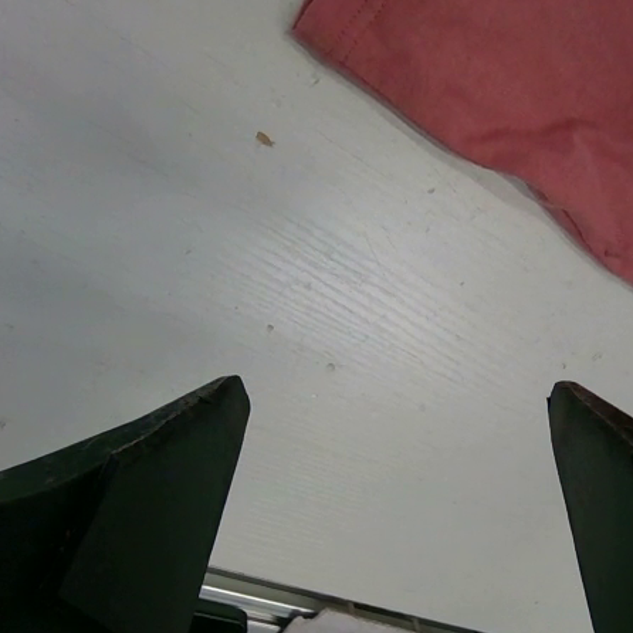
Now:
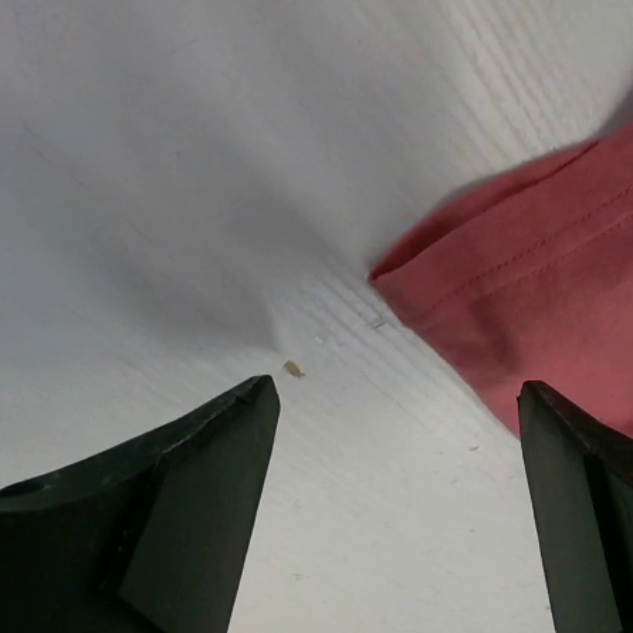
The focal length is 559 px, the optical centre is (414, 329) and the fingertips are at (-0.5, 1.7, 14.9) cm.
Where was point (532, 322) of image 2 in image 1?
[415, 19]
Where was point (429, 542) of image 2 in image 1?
[429, 304]
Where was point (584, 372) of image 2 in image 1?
[480, 73]
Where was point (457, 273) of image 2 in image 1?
out of view
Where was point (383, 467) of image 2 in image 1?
[366, 228]
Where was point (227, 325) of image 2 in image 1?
[203, 109]
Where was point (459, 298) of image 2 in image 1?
[358, 22]
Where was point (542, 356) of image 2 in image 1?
[437, 58]
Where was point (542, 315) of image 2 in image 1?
[420, 10]
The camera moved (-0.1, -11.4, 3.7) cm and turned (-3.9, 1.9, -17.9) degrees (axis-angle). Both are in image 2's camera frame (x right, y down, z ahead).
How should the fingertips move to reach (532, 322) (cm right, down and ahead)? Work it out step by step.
In image 1: (415, 19)
Lens distortion: small
With the camera's turn undone = (415, 19) rotated by (3.9, -1.9, 17.9) degrees = (501, -18)
Shift in y = -18 - 322 = -340 px
Pixels from centre = -18 - 329 = -347 px
Depth = (focal length · move down - pixels from centre · move ahead) / shift = (559 · (-11.4) - (-347) · 3.7) / (-340) = (-6372.6 - (-1283.9)) / (-340) = -5088.7 / (-340) = 15.0 cm
Right of the camera = (x - centre x) · depth / focal length = (532 - 414) · 15.0 / 559 = 3.2 cm
Down from the camera = (y - centre y) · depth / focal length = (322 - 329) · 15.0 / 559 = -0.2 cm
Offset = (right, down, depth) - fingertips = (3.2, -0.2, 15.0) - (-0.5, 1.7, 14.9) = (3.7, -1.9, 0.1) cm
Between the fingers? maybe
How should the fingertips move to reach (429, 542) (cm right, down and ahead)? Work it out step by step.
In image 1: (429, 304)
Lens distortion: small
With the camera's turn undone = (429, 304) rotated by (3.9, -1.9, 17.9) degrees = (424, 269)
Shift in y = 269 - 542 = -273 px
Pixels from centre = 269 - 329 = -60 px
Depth = (focal length · move down - pixels from centre · move ahead) / shift = (559 · (-11.4) - (-60) · 3.7) / (-273) = (-6372.6 - (-222)) / (-273) = -6150.6 / (-273) = 22.5 cm
Right of the camera = (x - centre x) · depth / focal length = (429 - 414) · 22.5 / 559 = 0.6 cm
Down from the camera = (y - centre y) · depth / focal length = (542 - 329) · 22.5 / 559 = 8.6 cm
Offset = (right, down, depth) - fingertips = (0.6, 8.6, 22.5) - (-0.5, 1.7, 14.9) = (1.1, 6.9, 7.6) cm
Between the fingers? no
